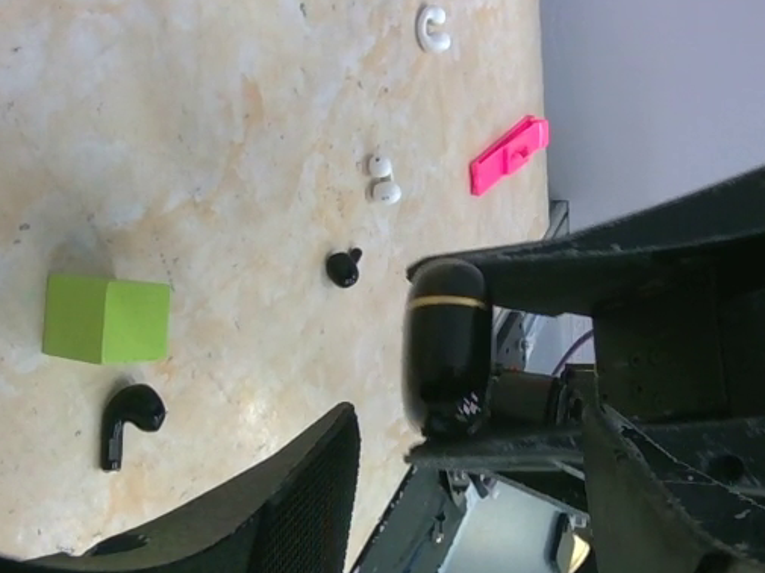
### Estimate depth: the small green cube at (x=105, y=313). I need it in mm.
Approximately 192 millimetres.

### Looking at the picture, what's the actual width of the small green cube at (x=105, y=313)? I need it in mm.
25 millimetres or so.

